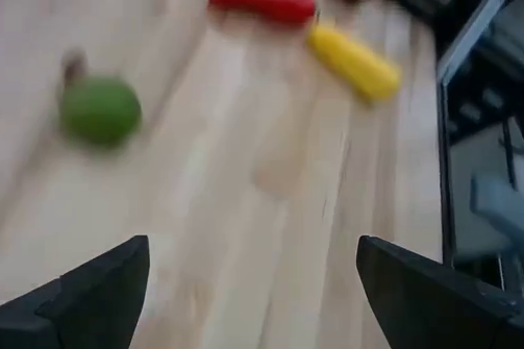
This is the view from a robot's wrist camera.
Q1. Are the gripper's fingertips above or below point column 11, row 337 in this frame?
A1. Above.

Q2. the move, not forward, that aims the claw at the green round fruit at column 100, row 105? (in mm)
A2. Left: 90 mm, then up: 33 mm.

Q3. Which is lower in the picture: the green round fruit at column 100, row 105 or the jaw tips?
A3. The jaw tips.

